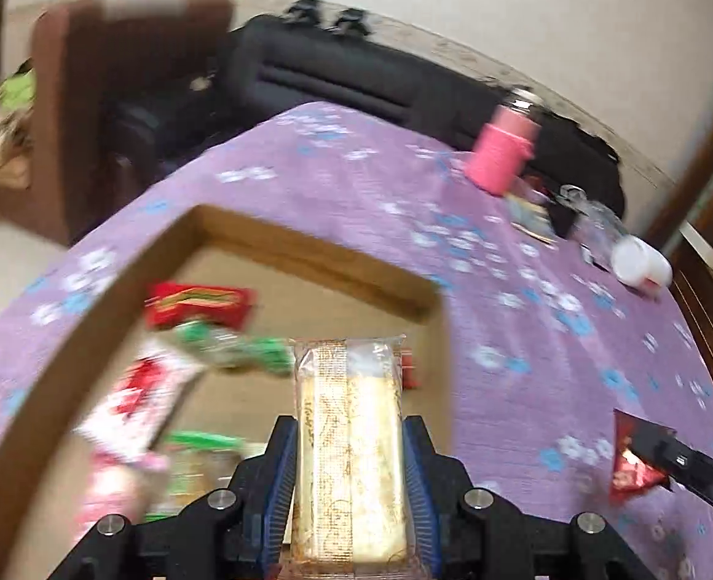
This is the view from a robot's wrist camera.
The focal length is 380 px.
Who's closer to the camera, the black sofa at pixel x=353, y=80 or the pink flask at pixel x=501, y=157? -> Going with the pink flask.
For this image, determine the depth of the brown chair at pixel x=64, y=98. (Unit: inches) -> The brown chair at pixel x=64, y=98 sits about 30.8 in away.
If I'm looking through this camera, how far away is the open cardboard box at pixel x=316, y=264? (Unit: inches) -> 11.3 in or so.
